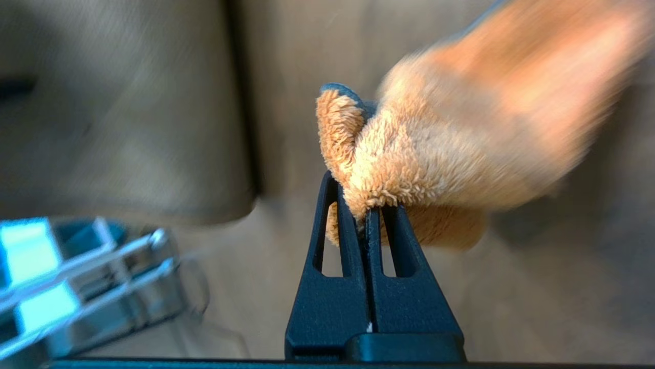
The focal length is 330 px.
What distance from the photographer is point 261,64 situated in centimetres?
32.2

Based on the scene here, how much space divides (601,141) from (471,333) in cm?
17.2

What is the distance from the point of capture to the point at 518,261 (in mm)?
200

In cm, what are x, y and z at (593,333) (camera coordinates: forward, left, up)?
(18.2, -14.9, -8.1)

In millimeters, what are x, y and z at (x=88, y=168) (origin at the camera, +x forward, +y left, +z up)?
(328, 239, 20)

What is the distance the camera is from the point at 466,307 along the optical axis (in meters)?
0.247

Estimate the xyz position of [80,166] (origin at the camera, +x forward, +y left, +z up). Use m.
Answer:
(0.325, 0.245, 0.021)

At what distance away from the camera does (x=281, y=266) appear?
0.477 metres

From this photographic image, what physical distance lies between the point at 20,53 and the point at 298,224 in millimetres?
296

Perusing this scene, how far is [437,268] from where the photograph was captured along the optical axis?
0.257 metres

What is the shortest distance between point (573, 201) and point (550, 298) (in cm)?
6.6

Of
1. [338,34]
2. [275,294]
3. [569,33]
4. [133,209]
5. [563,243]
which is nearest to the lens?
[569,33]

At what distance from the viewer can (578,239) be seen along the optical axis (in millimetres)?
169

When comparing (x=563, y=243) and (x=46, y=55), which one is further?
(x=46, y=55)

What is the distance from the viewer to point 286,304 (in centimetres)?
52.3

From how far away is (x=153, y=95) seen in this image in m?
0.306

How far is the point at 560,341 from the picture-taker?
19.9 centimetres

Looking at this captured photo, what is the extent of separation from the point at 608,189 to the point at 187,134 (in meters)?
0.333

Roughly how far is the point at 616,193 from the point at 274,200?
0.331m

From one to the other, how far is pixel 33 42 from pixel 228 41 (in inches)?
6.17

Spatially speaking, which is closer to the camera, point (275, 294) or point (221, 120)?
point (221, 120)

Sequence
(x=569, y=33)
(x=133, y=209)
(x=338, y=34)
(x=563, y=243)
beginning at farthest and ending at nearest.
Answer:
(x=133, y=209)
(x=338, y=34)
(x=563, y=243)
(x=569, y=33)
